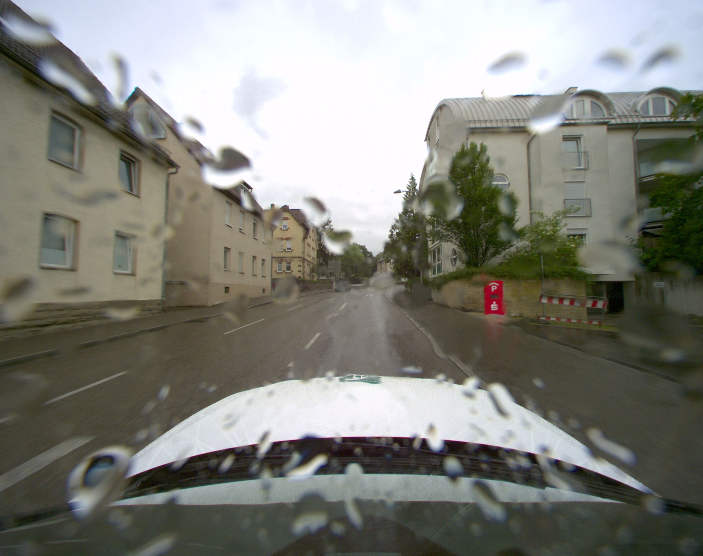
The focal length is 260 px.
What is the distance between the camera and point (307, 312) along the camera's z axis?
41.9 ft

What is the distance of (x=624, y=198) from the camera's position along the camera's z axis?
16.0 meters

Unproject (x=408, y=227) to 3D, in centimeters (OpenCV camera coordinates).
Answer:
(541, -505, 2762)

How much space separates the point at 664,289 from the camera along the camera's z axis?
14191mm

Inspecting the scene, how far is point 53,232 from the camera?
7.97m

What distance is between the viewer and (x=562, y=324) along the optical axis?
9499mm

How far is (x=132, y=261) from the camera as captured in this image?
10.4 meters

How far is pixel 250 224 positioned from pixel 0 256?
48.2 ft

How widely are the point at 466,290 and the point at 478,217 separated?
3.84 m

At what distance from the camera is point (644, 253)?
1476cm

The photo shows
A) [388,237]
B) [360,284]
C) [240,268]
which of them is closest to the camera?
[240,268]

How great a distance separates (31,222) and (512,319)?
14913 mm

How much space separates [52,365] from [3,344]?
5.21 feet

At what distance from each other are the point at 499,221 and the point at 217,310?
14.7 metres

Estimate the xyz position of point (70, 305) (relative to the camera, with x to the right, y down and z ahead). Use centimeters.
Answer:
(-875, 88, 806)

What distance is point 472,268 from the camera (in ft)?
41.1

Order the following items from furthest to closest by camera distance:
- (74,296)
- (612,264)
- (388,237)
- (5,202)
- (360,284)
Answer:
(360,284) → (388,237) → (612,264) → (74,296) → (5,202)

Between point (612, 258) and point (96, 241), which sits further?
point (612, 258)

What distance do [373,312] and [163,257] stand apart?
9847 mm

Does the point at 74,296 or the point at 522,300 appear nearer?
the point at 74,296

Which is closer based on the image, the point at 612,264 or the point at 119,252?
the point at 119,252

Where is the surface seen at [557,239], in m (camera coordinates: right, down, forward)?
(9.60, -1.76, 12.55)

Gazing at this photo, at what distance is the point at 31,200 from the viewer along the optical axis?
717cm
